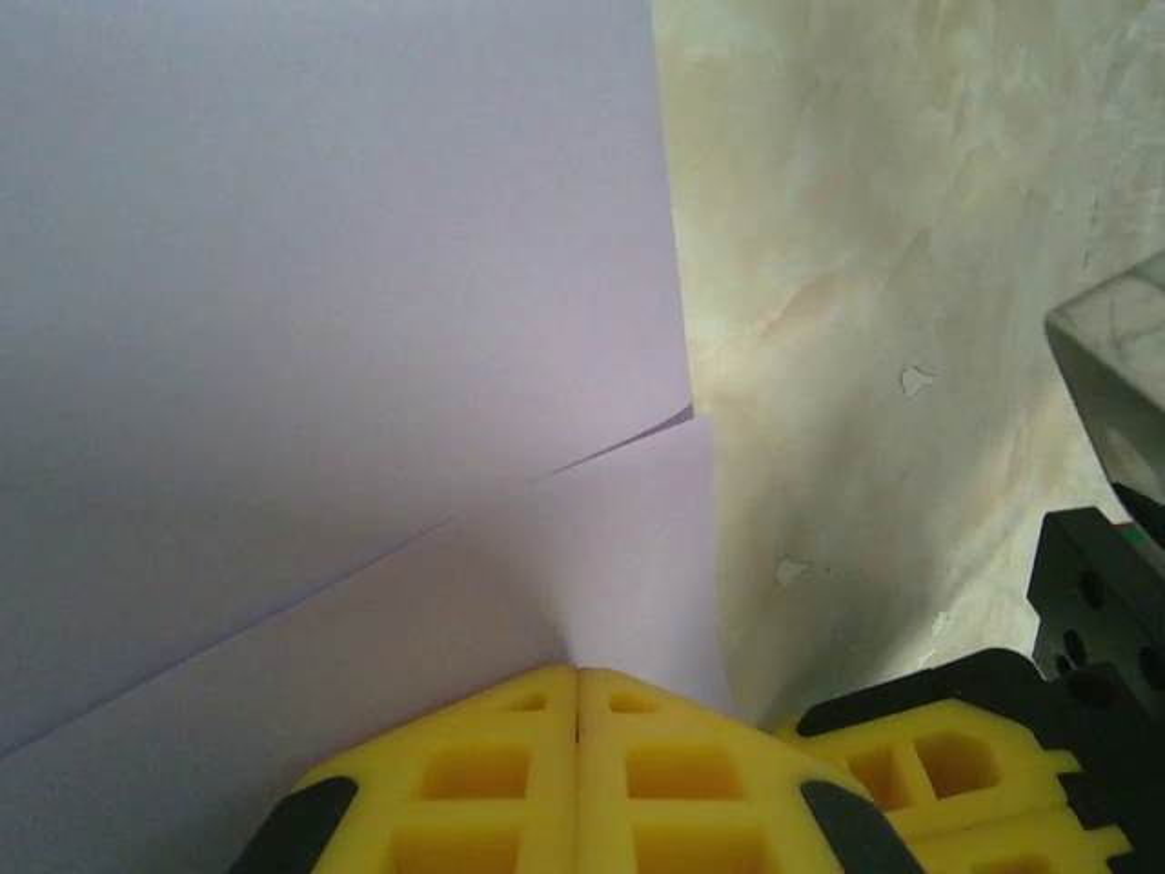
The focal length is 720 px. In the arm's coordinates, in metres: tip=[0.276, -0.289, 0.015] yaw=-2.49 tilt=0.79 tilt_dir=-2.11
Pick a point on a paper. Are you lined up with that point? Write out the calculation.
Paper: pixel (330, 274)
Where the gripper would land if lowered straight down: (564, 697)
Gap right in the picture: about -0.029 m
Gap up in the picture: about 0.054 m
Picture right, in the arm's axes = (cos(yaw), sin(yaw)) = (cos(-2.49), sin(-2.49)) = (-0.795, -0.606)
Picture up, in the arm's axes = (-sin(yaw), cos(yaw)) = (0.606, -0.795)
Move = gap right * picture right + gap up * picture up = -0.029 * (-0.795, -0.606) + 0.054 * (0.606, -0.795) = (0.056, -0.025) m
New position = tip + move = (0.276, -0.289) + (0.056, -0.025) = (0.332, -0.314) m
Length of the move = sqrt(0.056^2 + (-0.025)^2) = 0.061 m
Lined up (within 0.02 m)? 0.061 >= 0.02, so no
